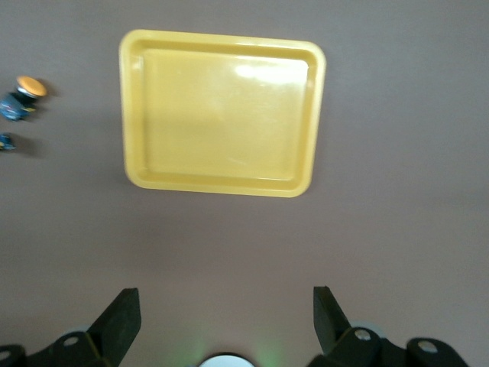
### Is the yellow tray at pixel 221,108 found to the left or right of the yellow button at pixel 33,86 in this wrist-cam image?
Right

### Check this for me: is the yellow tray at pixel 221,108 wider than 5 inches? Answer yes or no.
Yes

